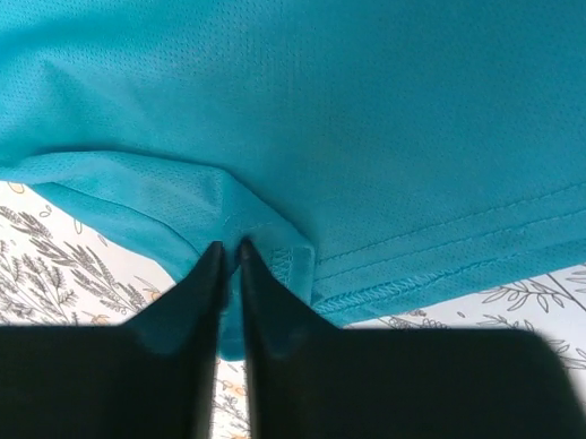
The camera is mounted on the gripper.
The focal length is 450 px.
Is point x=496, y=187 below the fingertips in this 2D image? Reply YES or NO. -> NO.
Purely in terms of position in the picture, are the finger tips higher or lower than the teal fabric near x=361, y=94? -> Lower.
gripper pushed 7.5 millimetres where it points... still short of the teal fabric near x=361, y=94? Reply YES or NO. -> YES.
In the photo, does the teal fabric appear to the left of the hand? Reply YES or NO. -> NO.
